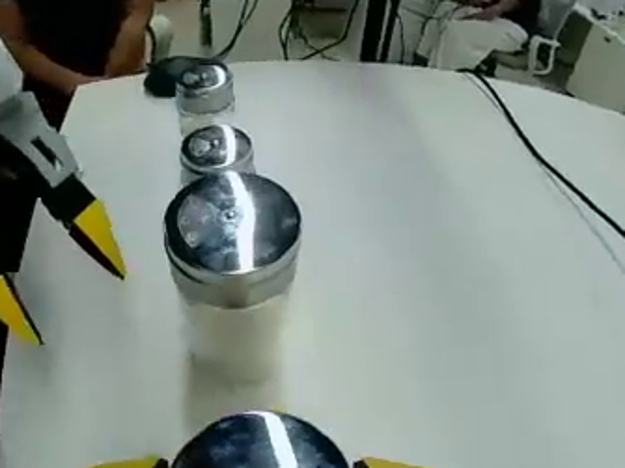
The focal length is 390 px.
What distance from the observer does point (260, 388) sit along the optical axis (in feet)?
0.728

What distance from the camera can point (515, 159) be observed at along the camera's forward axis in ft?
1.426

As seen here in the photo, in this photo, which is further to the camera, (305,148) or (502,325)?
(305,148)

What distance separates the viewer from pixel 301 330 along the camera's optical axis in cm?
25.2

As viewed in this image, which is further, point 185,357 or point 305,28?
point 305,28

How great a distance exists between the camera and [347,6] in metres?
2.089

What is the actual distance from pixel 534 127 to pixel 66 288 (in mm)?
607

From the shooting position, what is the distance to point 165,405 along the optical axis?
8.06 inches

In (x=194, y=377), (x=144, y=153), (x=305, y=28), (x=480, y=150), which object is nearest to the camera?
(x=194, y=377)

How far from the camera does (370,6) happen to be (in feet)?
2.220

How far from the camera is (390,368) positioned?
24.3cm

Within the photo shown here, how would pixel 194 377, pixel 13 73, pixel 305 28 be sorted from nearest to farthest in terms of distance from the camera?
pixel 13 73
pixel 194 377
pixel 305 28

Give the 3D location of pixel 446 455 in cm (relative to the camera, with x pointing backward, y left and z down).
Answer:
(-20.8, -8.9, 13.4)

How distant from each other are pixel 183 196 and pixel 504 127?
0.476 meters

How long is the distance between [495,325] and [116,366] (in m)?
0.274

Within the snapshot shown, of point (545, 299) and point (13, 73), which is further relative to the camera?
point (545, 299)

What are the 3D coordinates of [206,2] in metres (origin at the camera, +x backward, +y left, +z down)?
(-1.988, 0.569, -1.399)

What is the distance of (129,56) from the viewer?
2.407 feet

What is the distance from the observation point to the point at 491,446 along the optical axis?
21.5cm

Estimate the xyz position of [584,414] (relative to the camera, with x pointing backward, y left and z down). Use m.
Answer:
(-0.235, -0.226, 0.132)

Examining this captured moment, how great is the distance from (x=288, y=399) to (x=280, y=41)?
199.5 cm

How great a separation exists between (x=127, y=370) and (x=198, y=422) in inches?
2.26

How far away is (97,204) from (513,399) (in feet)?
0.999
